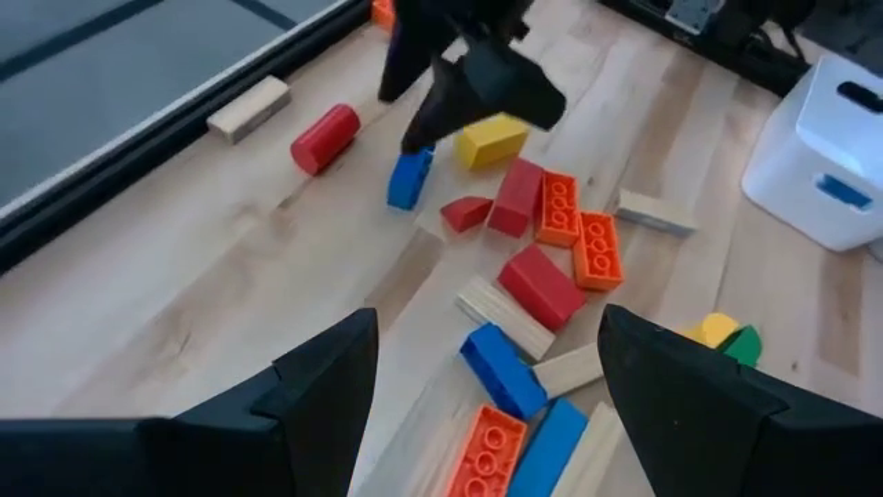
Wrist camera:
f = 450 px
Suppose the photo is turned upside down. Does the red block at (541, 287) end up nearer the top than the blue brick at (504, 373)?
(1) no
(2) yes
1
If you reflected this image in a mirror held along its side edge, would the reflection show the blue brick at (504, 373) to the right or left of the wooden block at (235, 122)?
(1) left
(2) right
1
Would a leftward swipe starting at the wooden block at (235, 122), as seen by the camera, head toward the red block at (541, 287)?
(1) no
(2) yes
1
